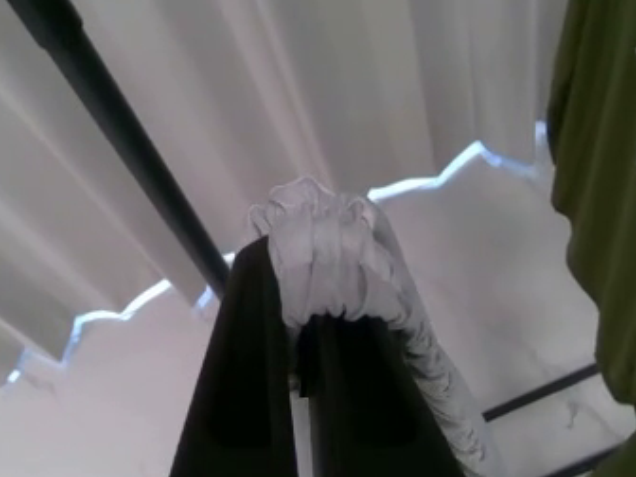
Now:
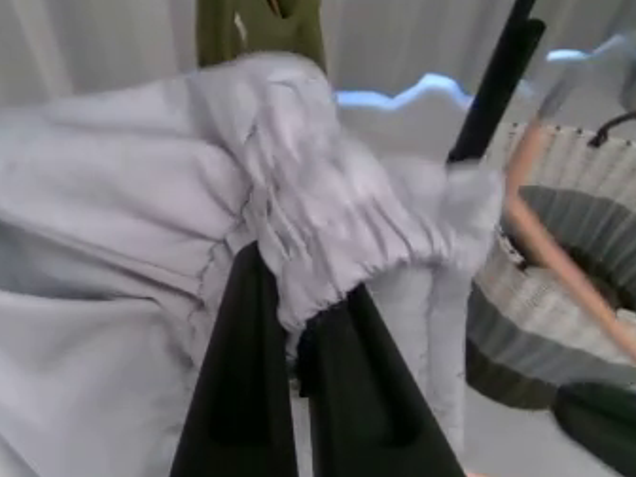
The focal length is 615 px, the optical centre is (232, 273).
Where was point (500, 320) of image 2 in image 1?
out of view
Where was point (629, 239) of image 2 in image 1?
out of view
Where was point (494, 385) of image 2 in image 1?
out of view
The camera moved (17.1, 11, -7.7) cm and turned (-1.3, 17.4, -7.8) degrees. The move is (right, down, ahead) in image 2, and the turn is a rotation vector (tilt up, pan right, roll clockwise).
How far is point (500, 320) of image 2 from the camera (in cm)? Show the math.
Same point in image 1: out of view, so can't triangulate
Depth by eye ≈ 100.8 cm
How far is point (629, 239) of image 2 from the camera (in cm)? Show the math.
Same point in image 1: out of view, so can't triangulate
Depth by eye ≈ 112.4 cm
